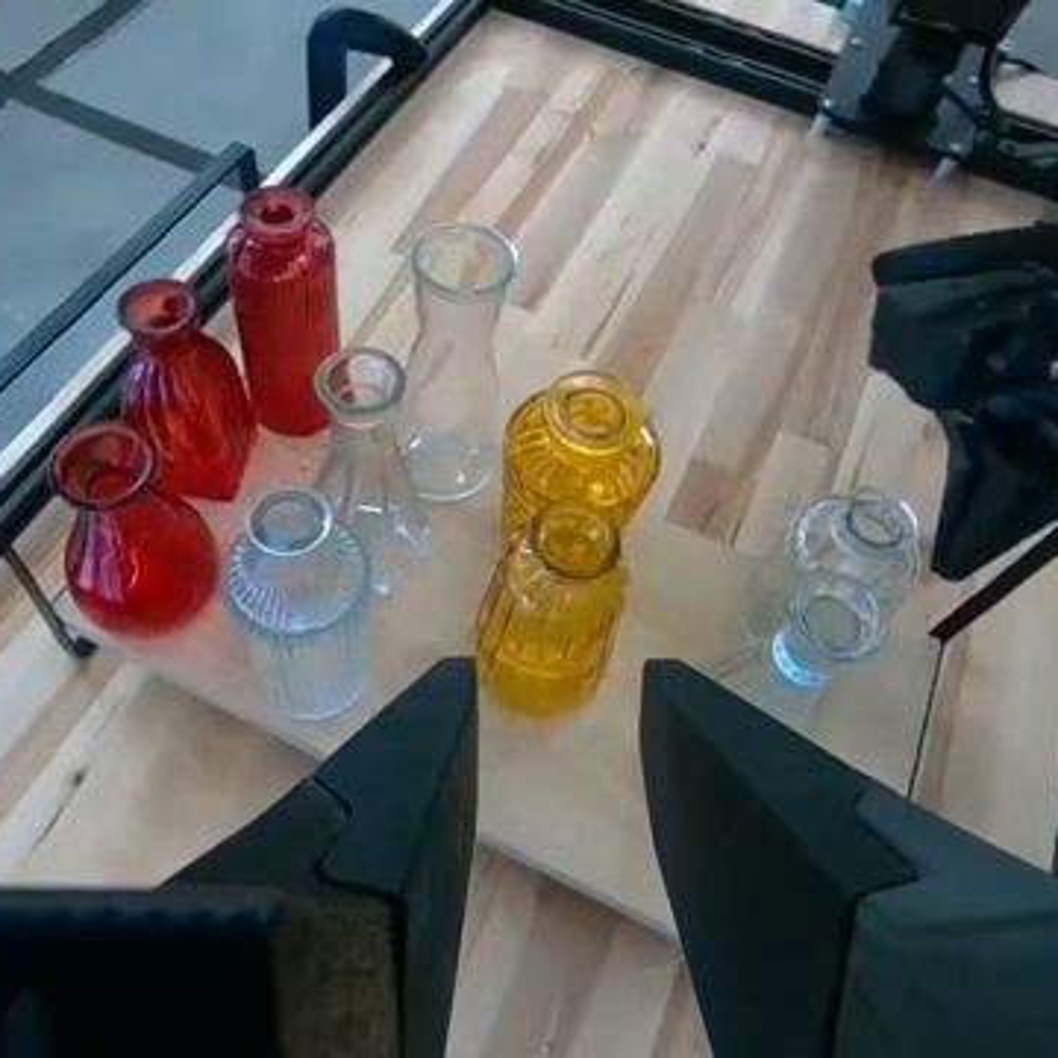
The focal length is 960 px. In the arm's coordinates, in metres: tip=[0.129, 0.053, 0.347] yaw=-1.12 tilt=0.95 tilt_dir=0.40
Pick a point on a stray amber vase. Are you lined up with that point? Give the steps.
Stray amber vase: at (559, 577)
Going straight down, the gripper lands at: (448, 1052)
Error right in the image ≈ 0.035 m
Error up in the image ≈ 0.150 m
Image right, in the arm's axes = (cos(yaw), sin(yaw)) = (cos(-1.12), sin(-1.12)) = (0.436, -0.900)
Image up, in the arm's axes = (-sin(yaw), cos(yaw)) = (0.900, 0.436)
Move = error right × image right + error up × image up = 0.035 × (0.436, -0.900) + 0.150 × (0.900, 0.436) = (0.150, 0.034) m
Goal = tip + move = (0.129, 0.053) + (0.150, 0.034) = (0.279, 0.087) m
Length of the move = √(0.150² + 0.034²) = 0.154 m
Lined up (within 0.02 m)? 0.154 ≥ 0.02, so no
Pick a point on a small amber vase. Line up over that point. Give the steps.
Small amber vase: at (580, 439)
Going straight down, the gripper lands at: (448, 1052)
Error right in the image ≈ 0.047 m
Error up in the image ≈ 0.223 m
Image right, in the arm's axes = (cos(yaw), sin(yaw)) = (cos(-1.12), sin(-1.12)) = (0.436, -0.900)
Image up, in the arm's axes = (-sin(yaw), cos(yaw)) = (0.900, 0.436)
Move = error right × image right + error up × image up = 0.047 × (0.436, -0.900) + 0.223 × (0.900, 0.436) = (0.221, 0.055) m
Goal = tip + move = (0.129, 0.053) + (0.221, 0.055) = (0.350, 0.108) m
Length of the move = √(0.221² + 0.055²) = 0.228 m
Already lined up (within 0.02 m)? 0.228 ≥ 0.02, so no
